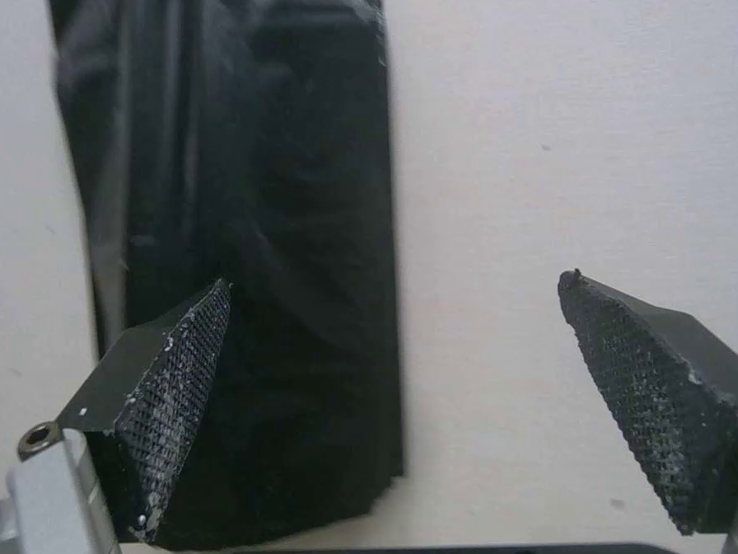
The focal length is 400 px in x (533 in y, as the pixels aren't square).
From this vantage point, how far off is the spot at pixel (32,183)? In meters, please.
0.374

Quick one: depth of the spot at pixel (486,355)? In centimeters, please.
32.7

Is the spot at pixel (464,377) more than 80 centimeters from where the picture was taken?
Nope.

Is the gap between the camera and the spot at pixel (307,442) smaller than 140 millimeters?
Nope.

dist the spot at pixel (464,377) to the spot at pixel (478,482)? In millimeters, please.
68

